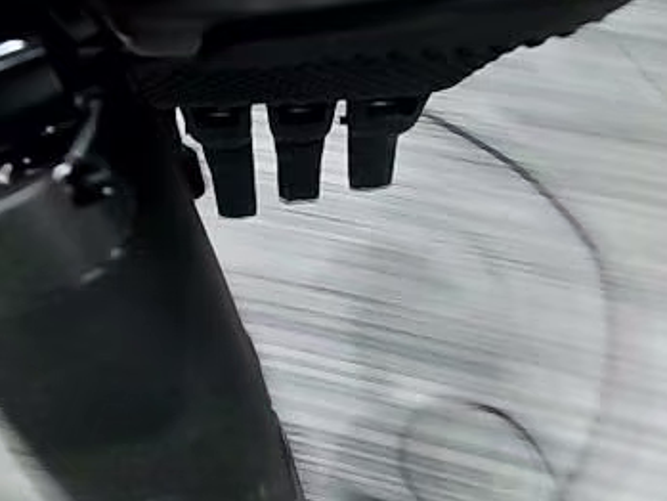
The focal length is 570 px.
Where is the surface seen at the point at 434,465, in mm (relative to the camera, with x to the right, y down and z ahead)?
(95, 209, 591)

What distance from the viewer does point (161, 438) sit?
0.248ft

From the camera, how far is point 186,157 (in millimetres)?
81

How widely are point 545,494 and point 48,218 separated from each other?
0.629m

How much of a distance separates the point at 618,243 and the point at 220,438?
0.674m

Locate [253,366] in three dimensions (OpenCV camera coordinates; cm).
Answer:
(-1.3, 1.8, 9.0)

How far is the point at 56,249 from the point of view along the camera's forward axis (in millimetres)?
57

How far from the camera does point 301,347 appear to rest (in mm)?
608

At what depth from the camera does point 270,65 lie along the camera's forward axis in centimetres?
6.2

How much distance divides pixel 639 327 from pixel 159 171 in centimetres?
67.6

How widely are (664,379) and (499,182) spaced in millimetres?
251

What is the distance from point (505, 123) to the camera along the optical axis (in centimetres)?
70.5

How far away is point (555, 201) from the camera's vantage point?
0.685 m

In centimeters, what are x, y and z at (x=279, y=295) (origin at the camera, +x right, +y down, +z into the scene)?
(-5.9, 4.8, 62.2)

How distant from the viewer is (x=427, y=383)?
0.613 m

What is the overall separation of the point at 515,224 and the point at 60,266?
0.653 m

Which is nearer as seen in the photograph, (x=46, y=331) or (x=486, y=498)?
(x=46, y=331)

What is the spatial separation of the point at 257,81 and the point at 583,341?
2.107 feet

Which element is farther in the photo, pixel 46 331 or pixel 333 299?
pixel 333 299

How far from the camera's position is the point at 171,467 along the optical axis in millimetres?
79

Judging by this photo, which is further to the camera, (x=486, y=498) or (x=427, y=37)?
(x=486, y=498)
